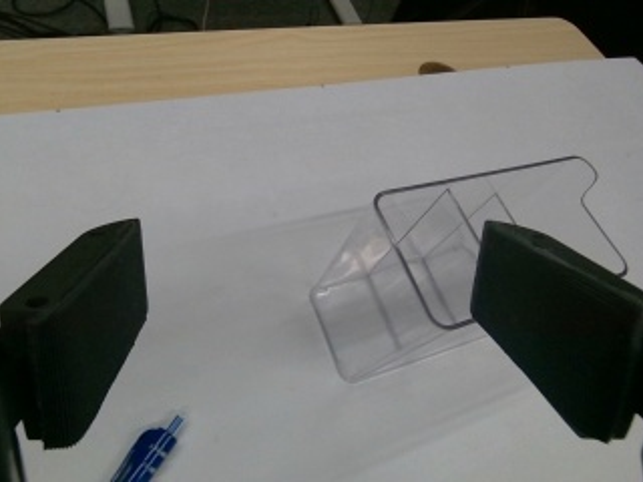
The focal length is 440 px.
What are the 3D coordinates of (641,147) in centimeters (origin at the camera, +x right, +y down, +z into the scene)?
(30.0, -8.8, 43.7)

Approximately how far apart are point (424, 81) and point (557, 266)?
0.346 m

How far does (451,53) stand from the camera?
1.525 feet

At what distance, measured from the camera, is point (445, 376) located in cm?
26.5

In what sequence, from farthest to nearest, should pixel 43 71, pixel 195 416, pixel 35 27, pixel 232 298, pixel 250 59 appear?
pixel 35 27, pixel 250 59, pixel 43 71, pixel 232 298, pixel 195 416

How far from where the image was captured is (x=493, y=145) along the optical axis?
37.8 cm

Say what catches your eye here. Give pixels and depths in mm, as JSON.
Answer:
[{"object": "organizer", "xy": [449, 266], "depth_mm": 305}]

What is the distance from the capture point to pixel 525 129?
15.74 inches

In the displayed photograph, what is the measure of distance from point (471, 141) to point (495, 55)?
176 millimetres

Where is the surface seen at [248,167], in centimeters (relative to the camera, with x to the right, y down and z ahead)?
(-5.1, -5.1, 29.9)

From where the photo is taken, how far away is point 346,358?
0.824 ft

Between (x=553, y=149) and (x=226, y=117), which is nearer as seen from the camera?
(x=226, y=117)

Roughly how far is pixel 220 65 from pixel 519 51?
0.340 m

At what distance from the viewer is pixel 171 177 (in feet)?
0.910

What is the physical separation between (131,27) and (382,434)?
4.385 feet

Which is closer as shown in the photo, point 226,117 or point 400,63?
point 226,117

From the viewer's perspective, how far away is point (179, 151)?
0.289 meters

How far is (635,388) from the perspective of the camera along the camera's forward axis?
0.071 metres
